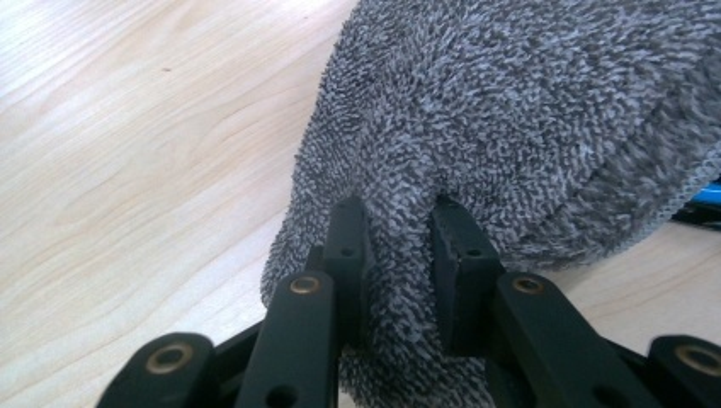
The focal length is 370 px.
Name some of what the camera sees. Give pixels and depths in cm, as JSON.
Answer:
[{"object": "cloth", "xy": [510, 128], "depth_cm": 9.4}]

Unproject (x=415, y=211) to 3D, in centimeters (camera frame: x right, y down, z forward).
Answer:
(1.4, 0.2, 9.3)

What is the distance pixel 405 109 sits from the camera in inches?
3.85

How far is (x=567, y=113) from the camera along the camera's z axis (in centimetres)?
9.2

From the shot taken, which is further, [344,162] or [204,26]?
[204,26]

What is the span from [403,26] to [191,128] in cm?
11.7

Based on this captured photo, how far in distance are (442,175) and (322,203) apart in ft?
0.129

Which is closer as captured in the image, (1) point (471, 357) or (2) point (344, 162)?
(1) point (471, 357)

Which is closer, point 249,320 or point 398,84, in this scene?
point 398,84

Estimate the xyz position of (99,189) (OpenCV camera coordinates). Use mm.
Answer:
(-123, -7, 173)

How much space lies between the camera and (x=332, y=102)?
0.119 meters

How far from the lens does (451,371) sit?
85 millimetres

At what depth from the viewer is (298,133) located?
171 millimetres

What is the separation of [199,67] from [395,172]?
5.55 inches

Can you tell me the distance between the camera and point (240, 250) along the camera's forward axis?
16.0 centimetres

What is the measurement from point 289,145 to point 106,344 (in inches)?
4.53

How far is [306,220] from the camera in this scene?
116 mm

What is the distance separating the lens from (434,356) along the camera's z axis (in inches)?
3.36
